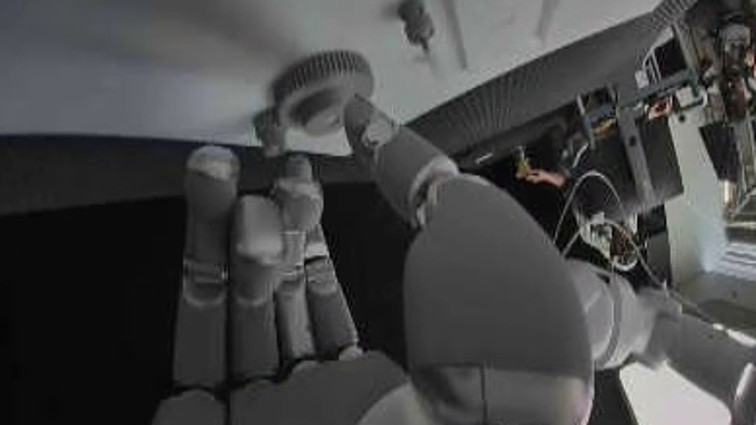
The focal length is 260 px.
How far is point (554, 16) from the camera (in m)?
0.127
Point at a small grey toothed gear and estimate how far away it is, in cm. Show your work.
Pixel: (312, 96)
Edges: (275, 103), (372, 83)
Apparent size = √((372 - 275)² + (103 - 83)²) = 99 px
Physical size ≈ 5.6 cm
Depth = focal length × physical size / apparent size = 260 × 5.6 / 99 = 14.7 cm
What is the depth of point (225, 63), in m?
0.103
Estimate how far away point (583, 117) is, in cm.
87.9
